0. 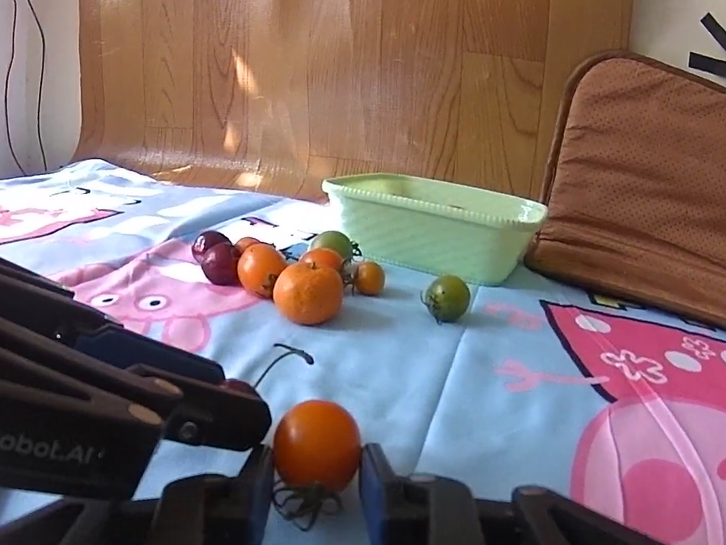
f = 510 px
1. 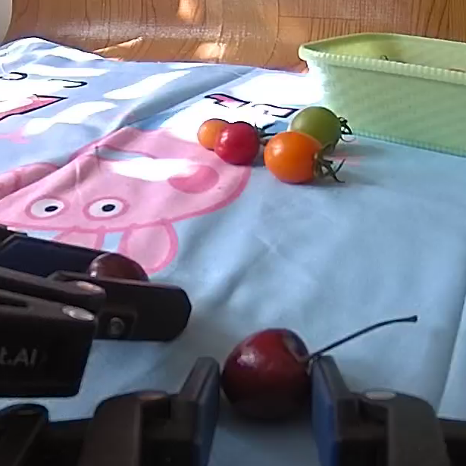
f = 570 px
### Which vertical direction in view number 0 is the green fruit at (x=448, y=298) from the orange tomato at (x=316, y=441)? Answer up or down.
up

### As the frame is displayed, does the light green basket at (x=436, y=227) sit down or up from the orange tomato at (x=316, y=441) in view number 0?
up

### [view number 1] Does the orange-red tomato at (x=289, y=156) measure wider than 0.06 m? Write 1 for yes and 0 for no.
0

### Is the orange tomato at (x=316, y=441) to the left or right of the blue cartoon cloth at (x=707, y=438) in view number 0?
left

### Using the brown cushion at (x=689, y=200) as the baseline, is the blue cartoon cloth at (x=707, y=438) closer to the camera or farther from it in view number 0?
closer

